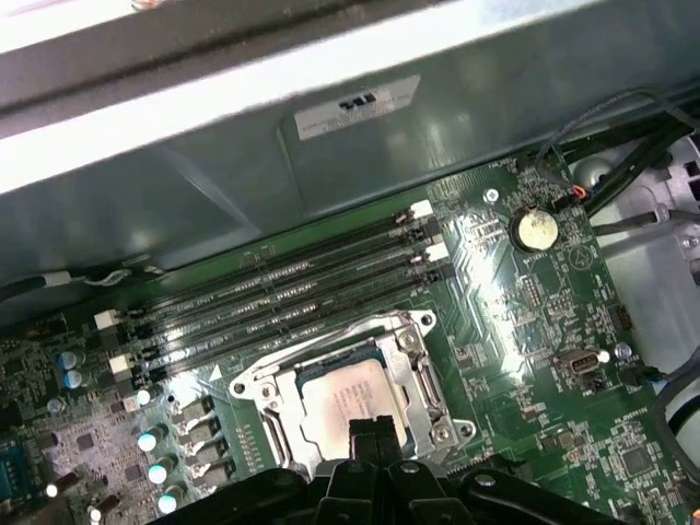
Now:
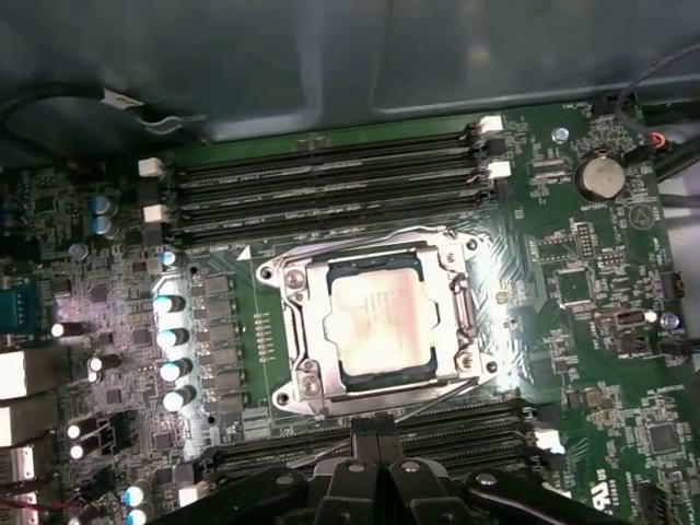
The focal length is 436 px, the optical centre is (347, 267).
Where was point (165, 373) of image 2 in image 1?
[163, 506]
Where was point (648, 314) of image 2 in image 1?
[600, 355]
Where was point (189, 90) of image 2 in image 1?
[126, 253]
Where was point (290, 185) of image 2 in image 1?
[244, 300]
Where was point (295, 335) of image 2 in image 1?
[278, 441]
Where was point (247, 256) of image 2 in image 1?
[218, 375]
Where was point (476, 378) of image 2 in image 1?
[453, 446]
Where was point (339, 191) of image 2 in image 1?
[292, 297]
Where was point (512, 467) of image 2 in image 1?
hidden
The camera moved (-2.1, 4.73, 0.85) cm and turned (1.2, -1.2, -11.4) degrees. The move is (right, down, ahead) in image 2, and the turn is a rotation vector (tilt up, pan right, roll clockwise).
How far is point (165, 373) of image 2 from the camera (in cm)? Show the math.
In image 1: (163, 506)
Lens distortion: small
With the camera's turn undone = (163, 506) rotated by (-1.2, 1.2, 11.4) degrees = (127, 475)
Disparity in y = 475 − 373 = 102 px
Pixels from centre = 475 − 267 = 208 px
Depth = (focal length × move down − pixels from centre × move ahead) ÷ disparity = (436 × 4.73 − 208 × 0.85) ÷ 102 = (2062.28 − 176.8) ÷ 102 = 1885.48 ÷ 102 = 18.5 cm
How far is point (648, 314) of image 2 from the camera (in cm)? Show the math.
In image 1: (600, 355)
Lens distortion: small
With the camera's turn undone = (600, 355) rotated by (-1.2, 1.2, 11.4) degrees = (590, 416)
Disparity in y = 416 − 314 = 102 px
Pixels from centre = 416 − 267 = 149 px
Depth = (focal length × move down − pixels from centre × move ahead) ÷ disparity = (436 × 4.73 − 149 × 0.85) ÷ 102 = (2062.28 − 126.65) ÷ 102 = 1935.63 ÷ 102 = 19.0 cm
